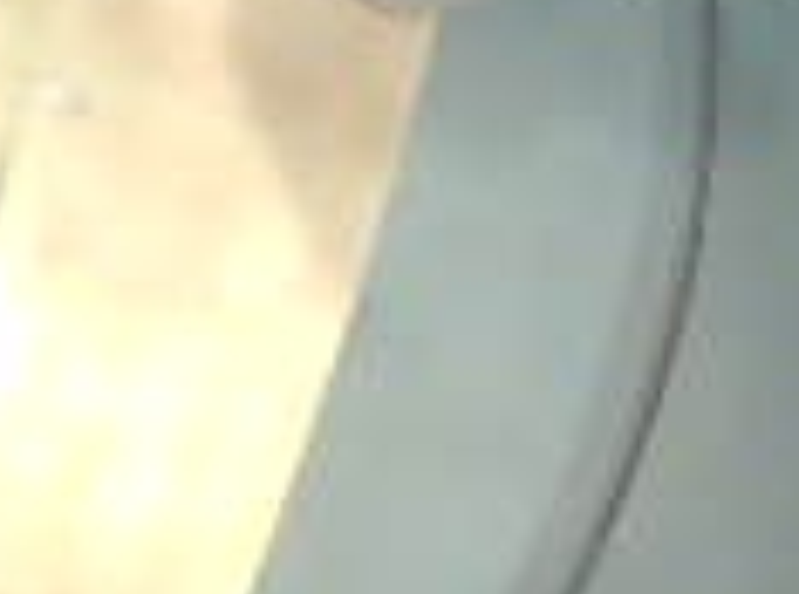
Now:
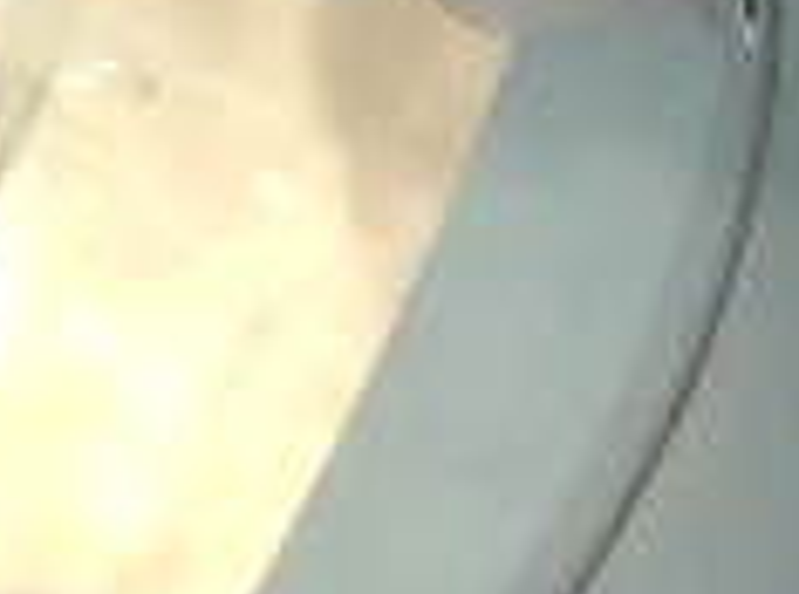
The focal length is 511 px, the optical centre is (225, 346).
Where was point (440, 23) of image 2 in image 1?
[354, 14]
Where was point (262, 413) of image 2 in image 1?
[238, 406]
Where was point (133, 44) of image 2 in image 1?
[68, 75]
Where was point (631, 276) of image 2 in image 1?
[600, 240]
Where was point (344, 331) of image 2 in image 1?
[308, 320]
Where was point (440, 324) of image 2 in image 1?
[421, 314]
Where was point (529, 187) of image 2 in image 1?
[489, 169]
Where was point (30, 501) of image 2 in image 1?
[22, 511]
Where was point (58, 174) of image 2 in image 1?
[13, 199]
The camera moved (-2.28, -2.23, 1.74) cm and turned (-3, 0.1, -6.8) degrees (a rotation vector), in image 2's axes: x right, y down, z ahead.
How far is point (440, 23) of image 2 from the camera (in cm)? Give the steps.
In image 1: (354, 14)
Lens distortion: too large to triangulate
Depth ≈ 32.7 cm
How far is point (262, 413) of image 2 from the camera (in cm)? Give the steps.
In image 1: (238, 406)
Lens distortion: small
With the camera's turn undone = (238, 406) rotated by (3, -0.1, 6.8) degrees = (231, 380)
Disparity in y = 380 - 413 = -33 px
Pixels from centre = 380 - 346 = 34 px
Depth = (focal length * move down - pixels from centre * move ahead) / disparity = (511 * (-2.23) - 34 * 1.74) / (-33) = (-1139.53 - 59.16) / (-33) = -1198.69 / (-33) = 36.3 cm
